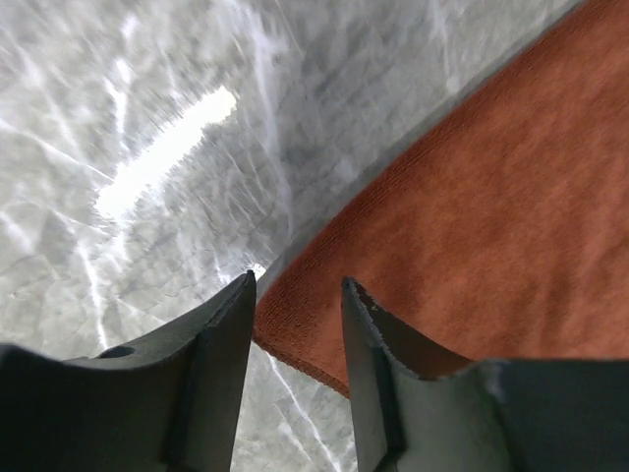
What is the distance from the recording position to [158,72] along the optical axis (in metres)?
0.139

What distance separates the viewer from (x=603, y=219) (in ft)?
0.583

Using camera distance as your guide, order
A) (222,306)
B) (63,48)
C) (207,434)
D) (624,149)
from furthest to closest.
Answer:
(624,149) > (63,48) > (222,306) > (207,434)

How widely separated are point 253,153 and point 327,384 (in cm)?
11.3

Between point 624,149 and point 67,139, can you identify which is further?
point 624,149

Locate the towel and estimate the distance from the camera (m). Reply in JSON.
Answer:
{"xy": [472, 197], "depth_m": 0.165}

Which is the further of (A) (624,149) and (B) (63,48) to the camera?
(A) (624,149)

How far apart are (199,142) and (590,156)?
166 millimetres

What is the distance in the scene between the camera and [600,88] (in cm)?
15.3

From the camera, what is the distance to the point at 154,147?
5.83 inches

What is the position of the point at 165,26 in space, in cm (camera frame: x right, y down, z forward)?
(-5.2, -7.5, 13.4)

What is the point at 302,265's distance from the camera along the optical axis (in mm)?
163

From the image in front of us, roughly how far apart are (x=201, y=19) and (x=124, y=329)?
0.442 feet

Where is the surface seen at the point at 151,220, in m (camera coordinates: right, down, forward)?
(-0.067, -0.007, 0.158)

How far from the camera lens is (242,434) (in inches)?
8.13

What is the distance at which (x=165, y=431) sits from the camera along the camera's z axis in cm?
6.3

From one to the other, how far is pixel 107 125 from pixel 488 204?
0.158m

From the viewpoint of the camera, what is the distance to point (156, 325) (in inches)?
6.94
